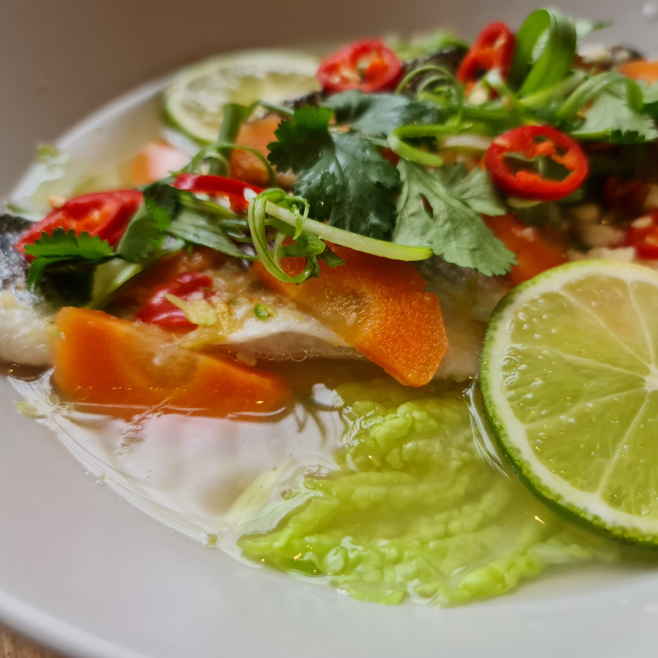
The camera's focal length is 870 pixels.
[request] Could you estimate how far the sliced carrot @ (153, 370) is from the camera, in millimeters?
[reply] Roughly 162 mm from the viewpoint.
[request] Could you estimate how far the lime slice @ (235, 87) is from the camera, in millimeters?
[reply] Roughly 233 mm from the viewpoint.
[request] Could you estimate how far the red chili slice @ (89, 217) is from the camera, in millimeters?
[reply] Roughly 173 mm from the viewpoint.
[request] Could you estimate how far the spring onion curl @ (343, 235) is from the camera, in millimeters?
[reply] Roughly 155 mm from the viewpoint.
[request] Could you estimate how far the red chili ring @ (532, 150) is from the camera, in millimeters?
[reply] Roughly 171 mm from the viewpoint.
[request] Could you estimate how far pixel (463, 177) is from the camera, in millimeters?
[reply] Roughly 167 mm from the viewpoint.
